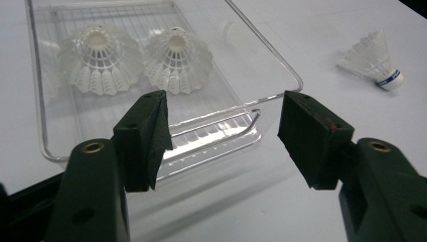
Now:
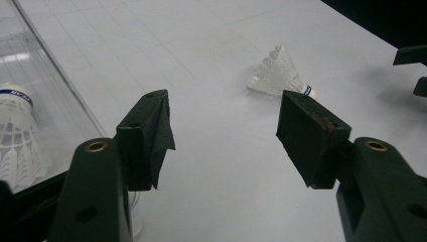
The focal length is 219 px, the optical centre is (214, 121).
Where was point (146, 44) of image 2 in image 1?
[253, 20]
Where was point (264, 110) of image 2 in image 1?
[350, 85]
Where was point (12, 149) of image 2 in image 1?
[175, 70]
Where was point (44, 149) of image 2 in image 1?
[196, 74]
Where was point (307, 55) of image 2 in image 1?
[392, 51]
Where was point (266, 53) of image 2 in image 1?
[352, 43]
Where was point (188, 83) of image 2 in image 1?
[288, 53]
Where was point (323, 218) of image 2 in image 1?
hidden
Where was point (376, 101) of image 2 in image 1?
out of view
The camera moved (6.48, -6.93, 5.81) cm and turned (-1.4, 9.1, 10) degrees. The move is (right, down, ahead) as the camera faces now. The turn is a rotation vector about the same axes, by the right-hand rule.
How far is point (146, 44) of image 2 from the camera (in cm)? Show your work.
Match in image 1: (253, 20)
Lens distortion: small
Without the rotation = (253, 20) rotated by (1.4, -9.1, -10) degrees = (200, 12)
Disparity in x = 200 − 146 = 54 px
Pixels from centre = 200 − 214 = -14 px
Depth = (focal length × move right − pixels from centre × move ahead) / disparity = (219 × 6.48 − (-14) × 5.81) / 54 = (1419.12 − (-81.34)) / 54 = 1500.46 / 54 = 27.8 cm
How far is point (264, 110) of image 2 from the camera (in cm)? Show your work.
Match in image 1: (350, 85)
Lens distortion: small
Without the rotation = (350, 85) rotated by (1.4, -9.1, -10) degrees = (299, 64)
Disparity in y = 64 − 110 = -46 px
Pixels from centre = 64 − 121 = -57 px
Depth = (focal length × move down − pixels from centre × move ahead) / disparity = (219 × (-6.93) − (-57) × 5.81) / (-46) = (-1517.67 − (-331.17)) / (-46) = -1186.5 / (-46) = 25.8 cm
